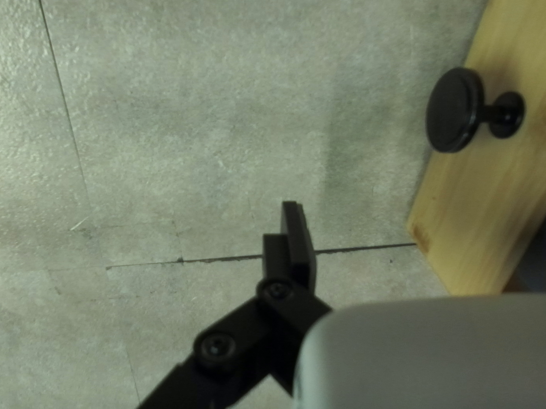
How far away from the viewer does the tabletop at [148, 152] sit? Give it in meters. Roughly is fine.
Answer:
I'd say 0.18 meters.
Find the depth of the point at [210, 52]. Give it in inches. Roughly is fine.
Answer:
That's 6 inches.
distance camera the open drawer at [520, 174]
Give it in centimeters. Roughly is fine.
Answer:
It's 15 centimeters away.
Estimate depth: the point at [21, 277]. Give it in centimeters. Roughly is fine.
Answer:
Maybe 21 centimeters.
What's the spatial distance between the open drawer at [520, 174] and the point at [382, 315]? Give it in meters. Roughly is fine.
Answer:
Roughly 0.10 meters.
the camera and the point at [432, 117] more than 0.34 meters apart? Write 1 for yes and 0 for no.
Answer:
0
